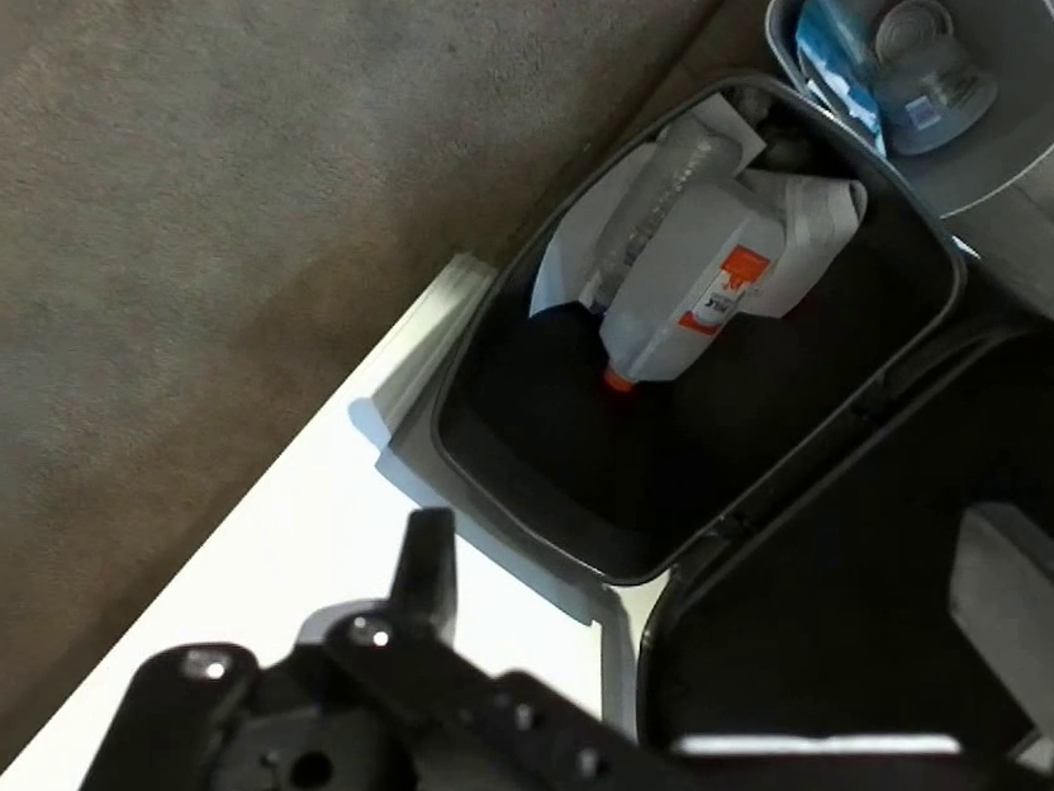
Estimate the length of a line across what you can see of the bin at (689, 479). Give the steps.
Physical span ≈ 37.5 cm
Opposite edges: (650, 626), (972, 270)
Span in the image = √((972 - 650)² + (626 - 270)²) = 480 px
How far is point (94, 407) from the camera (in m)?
1.469
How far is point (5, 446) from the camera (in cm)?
152.3
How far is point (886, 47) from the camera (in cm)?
103.4
